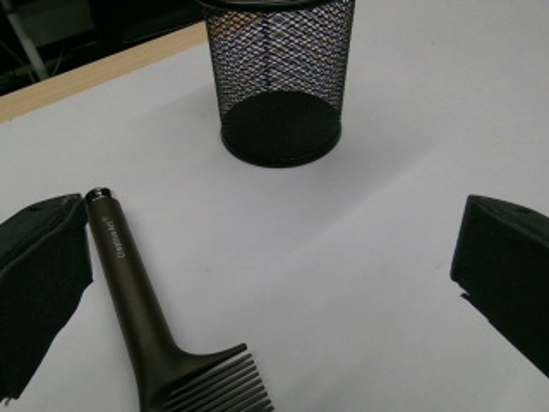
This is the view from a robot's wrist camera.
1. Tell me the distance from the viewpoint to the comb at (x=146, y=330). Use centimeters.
15.1
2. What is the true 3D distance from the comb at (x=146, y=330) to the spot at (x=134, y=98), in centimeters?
21.4
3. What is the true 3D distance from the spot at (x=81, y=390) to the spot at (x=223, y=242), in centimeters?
9.1
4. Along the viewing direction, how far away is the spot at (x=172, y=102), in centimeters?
29.3
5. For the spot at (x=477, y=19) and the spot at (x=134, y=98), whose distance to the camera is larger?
spot at (x=477, y=19)
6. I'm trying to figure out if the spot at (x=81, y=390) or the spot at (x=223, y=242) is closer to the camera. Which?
spot at (x=81, y=390)
